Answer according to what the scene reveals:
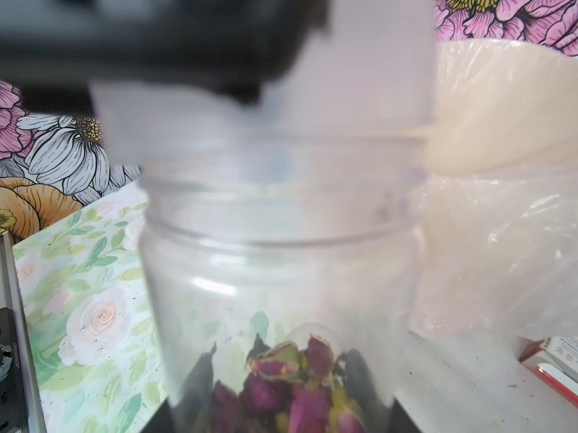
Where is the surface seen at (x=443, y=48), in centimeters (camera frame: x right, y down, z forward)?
(16.3, -16.6, 27.3)

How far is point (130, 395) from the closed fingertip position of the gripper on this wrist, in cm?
32.5

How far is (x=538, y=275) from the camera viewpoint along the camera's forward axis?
146 mm

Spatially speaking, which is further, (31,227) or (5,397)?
(31,227)

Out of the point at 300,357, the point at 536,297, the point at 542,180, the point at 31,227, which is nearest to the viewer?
the point at 542,180

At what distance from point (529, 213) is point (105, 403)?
0.452 meters

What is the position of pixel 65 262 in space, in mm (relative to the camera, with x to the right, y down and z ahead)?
(-416, 79, 426)

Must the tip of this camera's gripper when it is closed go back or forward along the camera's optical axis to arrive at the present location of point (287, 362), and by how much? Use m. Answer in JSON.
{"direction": "forward", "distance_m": 0.115}

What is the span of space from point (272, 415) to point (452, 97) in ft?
1.143

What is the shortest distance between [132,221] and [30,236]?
0.214 m

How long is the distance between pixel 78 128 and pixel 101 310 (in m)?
0.356

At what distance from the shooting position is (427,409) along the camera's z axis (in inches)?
11.00

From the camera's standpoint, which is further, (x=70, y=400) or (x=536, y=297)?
(x=70, y=400)

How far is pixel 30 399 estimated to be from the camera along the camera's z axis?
29.3cm

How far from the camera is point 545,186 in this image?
0.131 metres

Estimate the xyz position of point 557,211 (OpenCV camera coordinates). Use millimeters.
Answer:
(139, -2, 134)

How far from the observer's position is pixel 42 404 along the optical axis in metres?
0.289

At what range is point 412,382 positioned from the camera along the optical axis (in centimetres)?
29.6

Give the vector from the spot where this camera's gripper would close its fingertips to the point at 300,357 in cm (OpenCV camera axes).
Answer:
(1.4, 7.2, 13.4)

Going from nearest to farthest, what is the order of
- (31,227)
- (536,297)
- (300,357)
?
1. (536,297)
2. (300,357)
3. (31,227)

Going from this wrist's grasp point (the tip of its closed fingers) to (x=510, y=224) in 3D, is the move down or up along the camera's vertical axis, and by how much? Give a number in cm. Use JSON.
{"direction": "up", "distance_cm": 5.0}

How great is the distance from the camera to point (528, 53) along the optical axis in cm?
24.8

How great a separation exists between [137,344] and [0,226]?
417 millimetres

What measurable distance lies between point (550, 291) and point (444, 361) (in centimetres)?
21.2

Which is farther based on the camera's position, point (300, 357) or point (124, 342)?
point (124, 342)

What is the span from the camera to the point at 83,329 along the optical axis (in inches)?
13.66

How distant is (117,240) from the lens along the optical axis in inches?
17.87
